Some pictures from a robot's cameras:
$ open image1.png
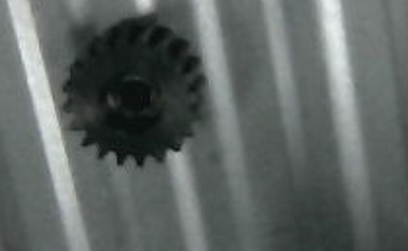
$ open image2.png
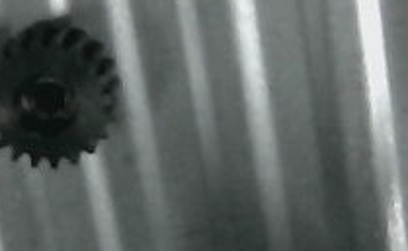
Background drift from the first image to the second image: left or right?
left
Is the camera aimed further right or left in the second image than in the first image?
right
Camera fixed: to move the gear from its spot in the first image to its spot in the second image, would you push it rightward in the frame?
no
